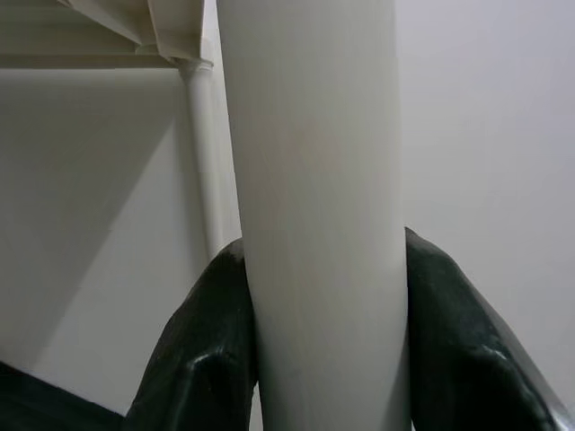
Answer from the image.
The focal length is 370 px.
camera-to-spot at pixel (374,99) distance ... 0.062 metres.
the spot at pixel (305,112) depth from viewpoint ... 0.060 metres.
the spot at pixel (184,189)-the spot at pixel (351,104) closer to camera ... The spot at pixel (351,104).
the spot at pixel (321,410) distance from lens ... 0.066 metres.
